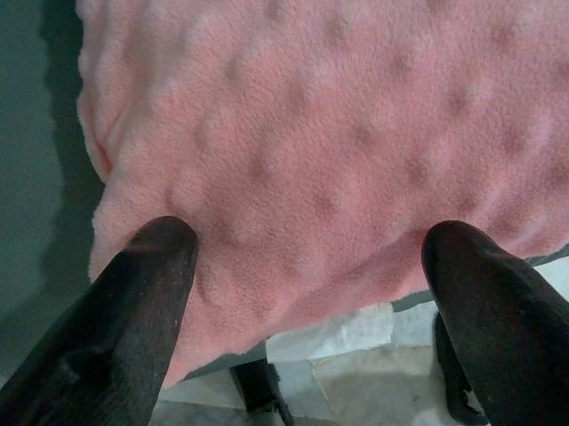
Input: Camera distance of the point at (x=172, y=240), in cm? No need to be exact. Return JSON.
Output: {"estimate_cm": 9}
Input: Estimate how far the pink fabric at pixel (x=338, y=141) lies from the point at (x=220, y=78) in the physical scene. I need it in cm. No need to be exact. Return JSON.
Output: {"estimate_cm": 4}
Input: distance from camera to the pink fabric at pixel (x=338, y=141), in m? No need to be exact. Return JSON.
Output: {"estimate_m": 0.09}
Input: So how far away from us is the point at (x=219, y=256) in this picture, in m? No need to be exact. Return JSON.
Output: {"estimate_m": 0.10}
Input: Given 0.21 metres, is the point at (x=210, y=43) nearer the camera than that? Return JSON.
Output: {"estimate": true}
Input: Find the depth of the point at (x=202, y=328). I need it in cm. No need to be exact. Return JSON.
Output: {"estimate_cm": 11}
